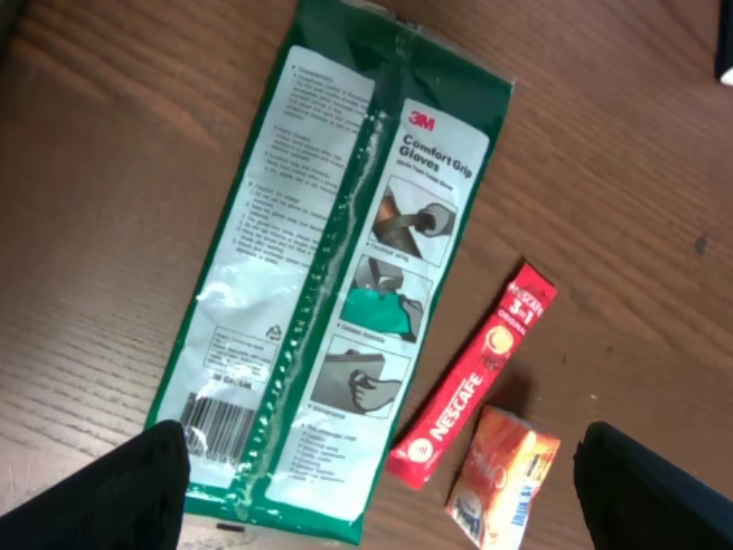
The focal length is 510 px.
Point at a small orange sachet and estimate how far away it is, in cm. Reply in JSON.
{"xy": [500, 476], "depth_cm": 28.4}
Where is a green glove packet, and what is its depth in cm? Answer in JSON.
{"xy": [345, 271], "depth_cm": 28.2}
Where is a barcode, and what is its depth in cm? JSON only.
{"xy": [213, 424], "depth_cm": 26.8}
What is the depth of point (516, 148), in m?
0.327
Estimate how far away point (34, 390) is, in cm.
25.7
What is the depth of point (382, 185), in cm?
28.5
